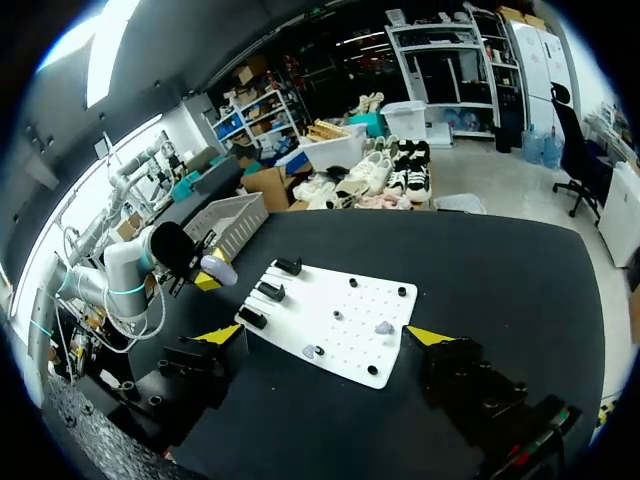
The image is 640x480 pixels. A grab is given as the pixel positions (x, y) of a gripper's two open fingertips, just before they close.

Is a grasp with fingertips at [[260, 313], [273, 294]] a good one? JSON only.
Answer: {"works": false, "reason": "finger_hits_object"}

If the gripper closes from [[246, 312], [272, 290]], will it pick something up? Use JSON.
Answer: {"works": false, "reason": "finger_hits_object"}

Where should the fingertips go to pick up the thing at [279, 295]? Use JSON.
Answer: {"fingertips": [[263, 309], [283, 280]]}

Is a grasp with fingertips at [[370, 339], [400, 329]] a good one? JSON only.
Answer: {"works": true}

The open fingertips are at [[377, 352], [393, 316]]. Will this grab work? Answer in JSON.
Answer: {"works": true}

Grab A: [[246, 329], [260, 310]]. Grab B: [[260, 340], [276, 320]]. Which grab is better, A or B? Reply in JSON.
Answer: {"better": "A", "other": "slips"}

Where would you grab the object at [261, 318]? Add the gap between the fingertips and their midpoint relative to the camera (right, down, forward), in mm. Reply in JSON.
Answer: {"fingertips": [[250, 330], [262, 311]], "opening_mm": 43, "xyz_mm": [-119, 123, 343]}

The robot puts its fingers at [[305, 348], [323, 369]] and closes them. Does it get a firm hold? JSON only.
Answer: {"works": true}

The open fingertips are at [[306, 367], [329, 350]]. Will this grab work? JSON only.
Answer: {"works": false, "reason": "blocked"}

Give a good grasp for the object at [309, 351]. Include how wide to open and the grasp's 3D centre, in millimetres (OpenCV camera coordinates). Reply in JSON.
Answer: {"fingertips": [[297, 348], [335, 363]], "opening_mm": 63, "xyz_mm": [-12, 143, 262]}

